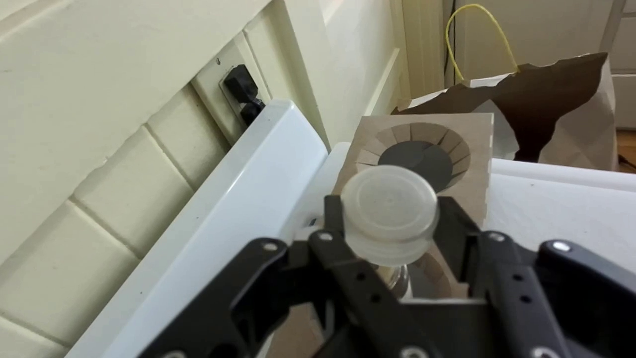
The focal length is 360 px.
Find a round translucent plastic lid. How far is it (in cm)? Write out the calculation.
Position in the image: (390, 203)
Endpoints: (384, 165), (397, 266)
Size in pixels = √((397 − 384)² + (266 − 165)²) = 102 px
Actual size ≈ 4.7 cm
Distance = focal length × actual size / size in pixels = 360 × 4.7 / 102 = 16.6 cm
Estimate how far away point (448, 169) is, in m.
0.275
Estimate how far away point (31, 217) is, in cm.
22.9
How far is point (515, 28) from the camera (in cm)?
140.0
